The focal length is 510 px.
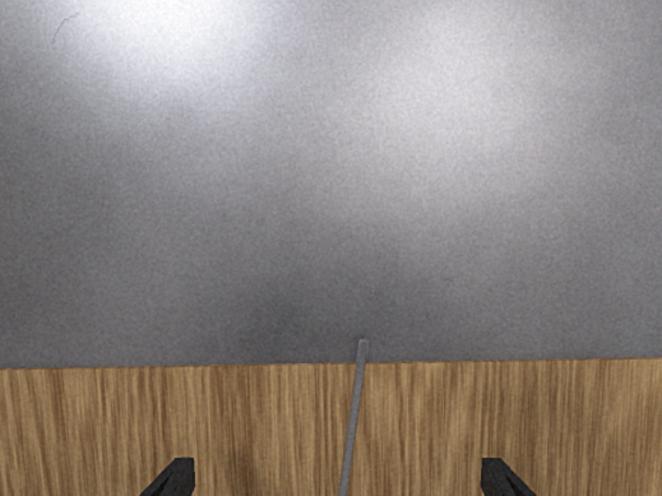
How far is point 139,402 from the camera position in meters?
0.156

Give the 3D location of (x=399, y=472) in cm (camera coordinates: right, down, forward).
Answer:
(2.1, 6.9, 15.8)

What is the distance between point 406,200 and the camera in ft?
0.485

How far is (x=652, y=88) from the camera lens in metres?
0.142

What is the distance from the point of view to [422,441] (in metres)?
0.157

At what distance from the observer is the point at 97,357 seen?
0.510ft

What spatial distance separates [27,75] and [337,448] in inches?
5.53

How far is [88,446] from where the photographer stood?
15.8 centimetres

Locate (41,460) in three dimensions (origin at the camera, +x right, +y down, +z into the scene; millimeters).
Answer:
(-89, 66, 159)

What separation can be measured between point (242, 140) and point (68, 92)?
0.051 m

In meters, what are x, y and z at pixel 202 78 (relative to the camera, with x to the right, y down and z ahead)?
(-0.036, -0.048, 0.144)

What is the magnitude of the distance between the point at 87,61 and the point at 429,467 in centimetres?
15.5

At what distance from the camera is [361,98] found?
0.472ft

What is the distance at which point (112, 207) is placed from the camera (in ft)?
0.489

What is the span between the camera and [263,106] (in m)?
0.144

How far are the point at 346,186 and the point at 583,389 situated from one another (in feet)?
0.308
